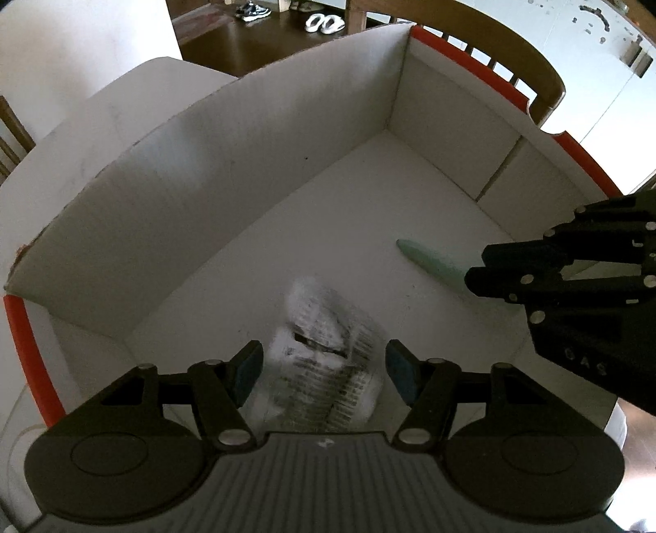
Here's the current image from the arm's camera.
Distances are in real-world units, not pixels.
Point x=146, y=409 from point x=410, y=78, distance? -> 234 mm
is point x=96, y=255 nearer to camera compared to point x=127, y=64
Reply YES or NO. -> YES
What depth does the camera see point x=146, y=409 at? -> 63 mm
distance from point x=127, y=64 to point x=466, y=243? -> 1175 mm
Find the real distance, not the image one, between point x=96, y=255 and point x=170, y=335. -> 76 mm
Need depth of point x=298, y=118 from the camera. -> 158 mm
